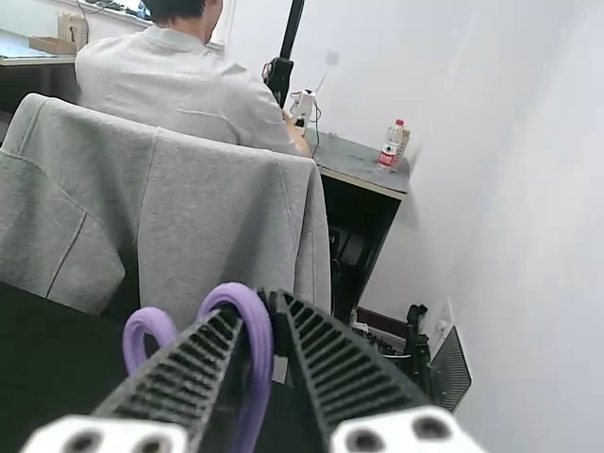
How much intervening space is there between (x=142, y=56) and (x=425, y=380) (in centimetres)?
131.0

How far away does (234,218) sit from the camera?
700mm

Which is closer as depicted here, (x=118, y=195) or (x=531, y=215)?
(x=118, y=195)

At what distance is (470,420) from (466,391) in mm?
93

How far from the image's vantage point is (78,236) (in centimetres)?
67.5

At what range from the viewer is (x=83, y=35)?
78.15 inches

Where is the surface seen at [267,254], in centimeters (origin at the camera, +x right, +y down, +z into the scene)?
(-5.0, 5.7, 75.2)

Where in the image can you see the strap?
(253, 326)

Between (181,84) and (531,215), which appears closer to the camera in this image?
(181,84)

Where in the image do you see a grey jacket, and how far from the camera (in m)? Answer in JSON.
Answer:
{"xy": [171, 217], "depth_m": 0.675}

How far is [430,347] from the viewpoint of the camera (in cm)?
161.6

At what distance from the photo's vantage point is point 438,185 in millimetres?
1786

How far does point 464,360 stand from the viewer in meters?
1.279

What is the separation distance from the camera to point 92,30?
205.1 cm

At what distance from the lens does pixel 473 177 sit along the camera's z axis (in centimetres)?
168.3

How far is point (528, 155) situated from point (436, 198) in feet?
1.693

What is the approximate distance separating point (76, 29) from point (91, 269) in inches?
70.55

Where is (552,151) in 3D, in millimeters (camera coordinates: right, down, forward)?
(698, -193, 1166)

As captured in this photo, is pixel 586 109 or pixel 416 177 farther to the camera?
pixel 416 177
